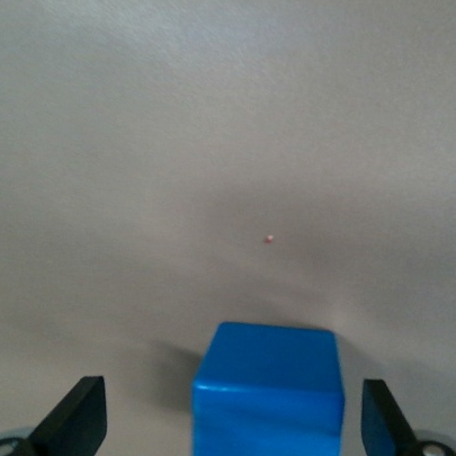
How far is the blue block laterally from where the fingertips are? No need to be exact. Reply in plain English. The lateral shift required before the jaws line up with the blue block is 1 cm right.
